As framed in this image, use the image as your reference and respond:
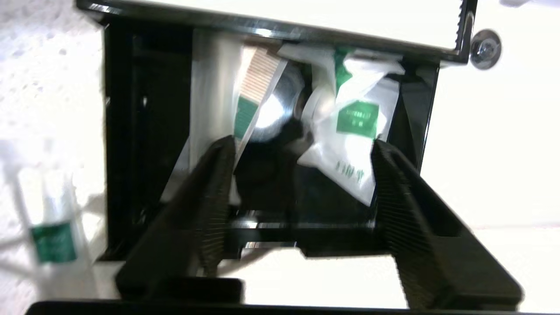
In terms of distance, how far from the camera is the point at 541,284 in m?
0.307

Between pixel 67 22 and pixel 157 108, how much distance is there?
78mm

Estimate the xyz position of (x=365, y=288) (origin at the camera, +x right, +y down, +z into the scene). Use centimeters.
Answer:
(7.8, 12.1, 26.2)

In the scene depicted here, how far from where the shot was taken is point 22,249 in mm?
196

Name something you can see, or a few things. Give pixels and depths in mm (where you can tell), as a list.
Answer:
- packets [354, 127]
- green label [54, 243]: 199 mm

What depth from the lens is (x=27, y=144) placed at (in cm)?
18.8

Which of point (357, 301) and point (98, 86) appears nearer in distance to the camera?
point (98, 86)

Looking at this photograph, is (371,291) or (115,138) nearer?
(115,138)

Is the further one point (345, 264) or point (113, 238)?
point (345, 264)

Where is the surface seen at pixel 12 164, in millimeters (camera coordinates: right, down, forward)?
(-181, 4, 187)

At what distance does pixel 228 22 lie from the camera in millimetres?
147

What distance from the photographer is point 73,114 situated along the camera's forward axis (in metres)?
0.191

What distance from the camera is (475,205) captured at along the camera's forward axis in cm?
27.8

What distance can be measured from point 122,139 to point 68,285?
12.2 centimetres

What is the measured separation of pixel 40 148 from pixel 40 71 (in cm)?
5.1

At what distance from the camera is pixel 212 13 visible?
0.146 m

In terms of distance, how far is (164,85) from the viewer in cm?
19.8

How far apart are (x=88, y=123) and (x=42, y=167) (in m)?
0.043
